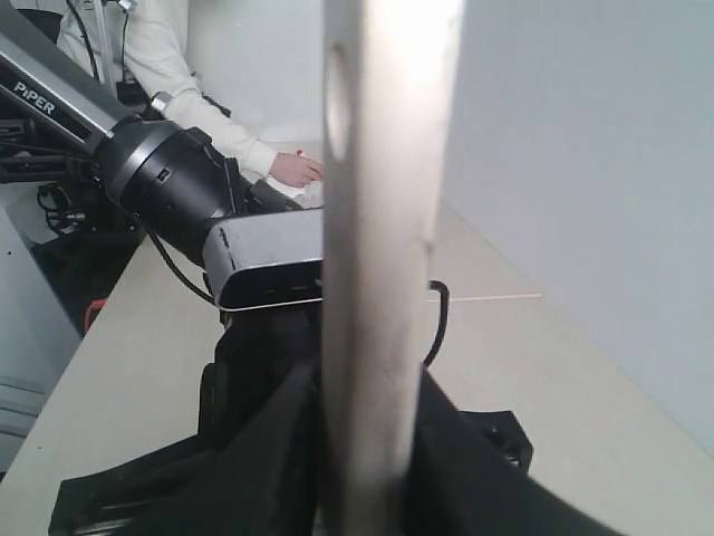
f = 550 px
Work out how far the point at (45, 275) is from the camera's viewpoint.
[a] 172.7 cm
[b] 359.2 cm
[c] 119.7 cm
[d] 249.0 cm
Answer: [c]
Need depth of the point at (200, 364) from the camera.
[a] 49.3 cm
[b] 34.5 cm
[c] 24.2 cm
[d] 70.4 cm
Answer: [d]
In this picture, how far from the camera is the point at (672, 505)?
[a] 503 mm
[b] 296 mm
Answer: [a]
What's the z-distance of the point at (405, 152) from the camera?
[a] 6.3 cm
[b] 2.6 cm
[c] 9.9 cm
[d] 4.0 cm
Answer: [a]
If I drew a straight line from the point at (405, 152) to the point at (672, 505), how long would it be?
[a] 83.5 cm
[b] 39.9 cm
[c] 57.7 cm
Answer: [c]
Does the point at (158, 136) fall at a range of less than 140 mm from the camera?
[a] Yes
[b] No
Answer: [b]
